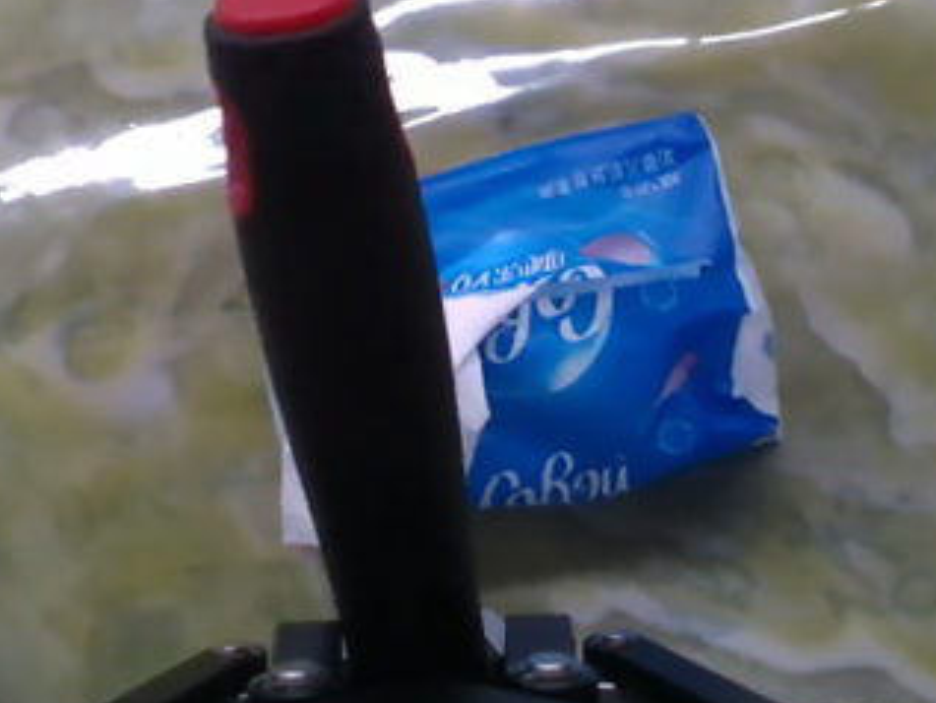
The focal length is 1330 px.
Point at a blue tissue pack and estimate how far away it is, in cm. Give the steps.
Position in the image: (618, 379)
Opposite edges: (566, 140), (635, 485)
Span in the image = √((635 - 566)² + (485 - 140)²) = 352 px
True span ≈ 10.4 cm
Distance from the camera = focal length · true span / span in the image = 1330 · 10.4 / 352 = 39.3 cm
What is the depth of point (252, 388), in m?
0.433
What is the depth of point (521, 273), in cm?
38.3
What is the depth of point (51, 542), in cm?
42.9
